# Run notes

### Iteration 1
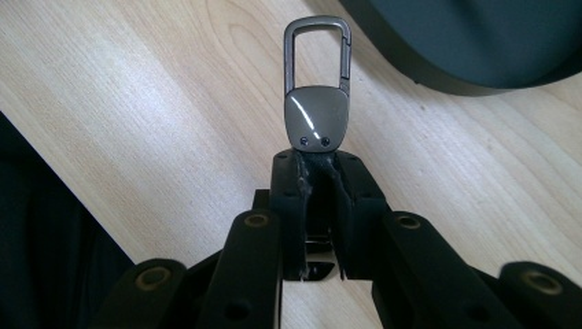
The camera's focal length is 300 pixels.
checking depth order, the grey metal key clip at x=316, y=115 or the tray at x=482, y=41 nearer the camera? The grey metal key clip.

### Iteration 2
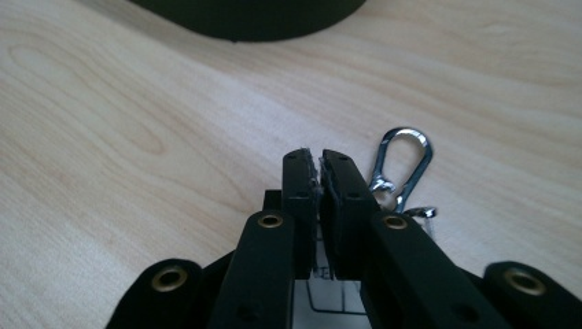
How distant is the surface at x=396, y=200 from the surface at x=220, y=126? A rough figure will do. Somewhere around 8cm.
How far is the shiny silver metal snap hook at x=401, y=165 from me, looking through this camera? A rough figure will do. Roughly 13cm.

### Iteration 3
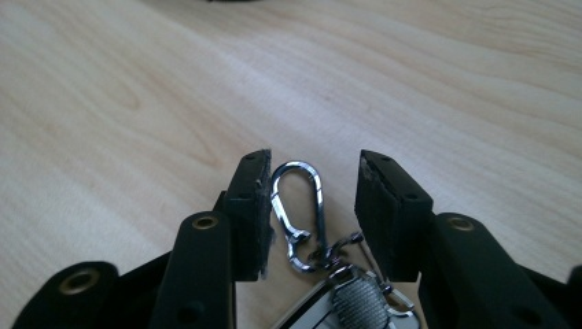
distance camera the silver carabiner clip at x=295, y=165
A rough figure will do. Looks like 13cm.
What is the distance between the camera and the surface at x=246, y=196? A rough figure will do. Maybe 7cm.
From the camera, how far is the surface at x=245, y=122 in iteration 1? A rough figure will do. I'd say 18cm.
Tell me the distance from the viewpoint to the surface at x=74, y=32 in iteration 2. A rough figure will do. 16cm or so.
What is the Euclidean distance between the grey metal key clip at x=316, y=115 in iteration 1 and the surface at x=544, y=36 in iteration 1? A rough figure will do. The distance is about 17cm.
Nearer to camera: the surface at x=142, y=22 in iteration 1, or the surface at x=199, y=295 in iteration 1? It's the surface at x=199, y=295 in iteration 1.
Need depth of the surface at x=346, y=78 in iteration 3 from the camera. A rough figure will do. It's 14cm away.
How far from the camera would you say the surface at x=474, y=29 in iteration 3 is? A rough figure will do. Looks like 15cm.
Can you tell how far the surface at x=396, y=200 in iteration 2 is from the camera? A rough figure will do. Approximately 12cm.
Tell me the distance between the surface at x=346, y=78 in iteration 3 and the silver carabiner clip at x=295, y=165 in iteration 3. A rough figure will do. Straight line: 5cm.
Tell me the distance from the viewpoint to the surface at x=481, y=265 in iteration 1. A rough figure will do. Looks like 18cm.
